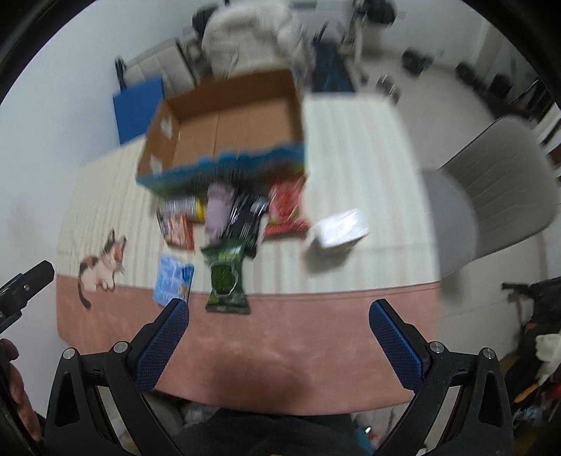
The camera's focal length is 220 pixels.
Please compare the spot at (169, 375) and the spot at (463, 185) and say which is nearer to the camera.
A: the spot at (463, 185)
B: the spot at (169, 375)
-> B
I want to know how far the spot at (225, 334) is from the camera.
A: 7.6 in
B: 4.2 in
C: 13.8 in
-> C
Which has the larger depth value, the spot at (204, 318) or the spot at (318, 133)?
A: the spot at (204, 318)
B: the spot at (318, 133)
-> B
Please determine how far apart the spot at (397, 249) and the spot at (463, 185) are.
A: 5.0 in
B: 22.2 in
C: 10.5 in
D: 2.3 in
-> B
